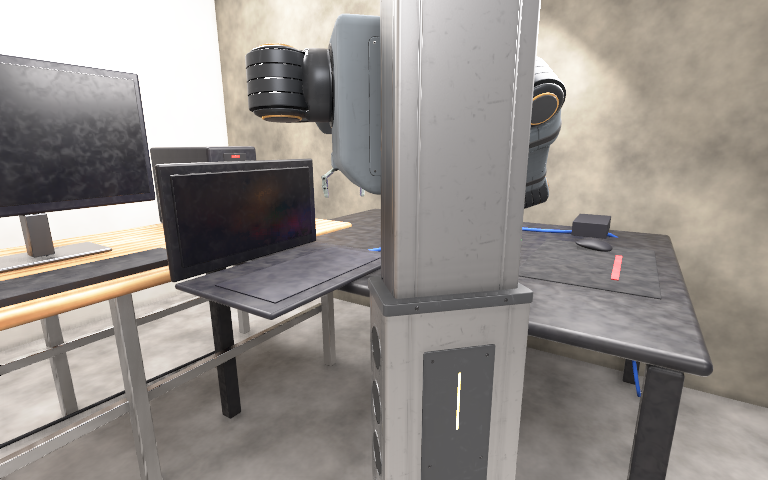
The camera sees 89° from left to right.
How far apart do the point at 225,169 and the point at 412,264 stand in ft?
3.02

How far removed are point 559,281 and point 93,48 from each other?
2.99m

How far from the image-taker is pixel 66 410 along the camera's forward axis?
1.67m

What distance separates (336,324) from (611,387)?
1.57 m

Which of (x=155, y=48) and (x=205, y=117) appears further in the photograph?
(x=205, y=117)

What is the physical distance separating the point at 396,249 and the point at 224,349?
1350 mm

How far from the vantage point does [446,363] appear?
504mm

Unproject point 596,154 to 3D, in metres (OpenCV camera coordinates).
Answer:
(1.023, -0.412, 1.870)

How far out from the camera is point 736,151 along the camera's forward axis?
1.60m

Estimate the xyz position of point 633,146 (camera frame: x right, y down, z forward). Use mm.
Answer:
(1146, -430, 1785)

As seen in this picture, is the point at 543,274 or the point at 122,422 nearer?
the point at 543,274

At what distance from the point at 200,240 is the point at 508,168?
38.12 inches

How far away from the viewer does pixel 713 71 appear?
5.215 feet

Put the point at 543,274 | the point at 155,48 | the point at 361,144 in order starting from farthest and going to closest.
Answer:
1. the point at 155,48
2. the point at 543,274
3. the point at 361,144

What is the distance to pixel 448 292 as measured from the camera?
501mm

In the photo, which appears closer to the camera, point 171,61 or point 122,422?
point 122,422

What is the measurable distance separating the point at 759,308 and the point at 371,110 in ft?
6.65

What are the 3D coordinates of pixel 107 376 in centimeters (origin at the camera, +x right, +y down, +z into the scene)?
(-141.5, 69.9, 198.8)

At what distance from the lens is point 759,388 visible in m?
1.71

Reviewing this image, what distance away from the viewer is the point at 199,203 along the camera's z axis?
1.13m

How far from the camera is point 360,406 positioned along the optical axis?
1.74m

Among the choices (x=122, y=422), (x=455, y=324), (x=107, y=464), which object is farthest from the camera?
(x=122, y=422)

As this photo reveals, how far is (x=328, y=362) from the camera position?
2.06 meters
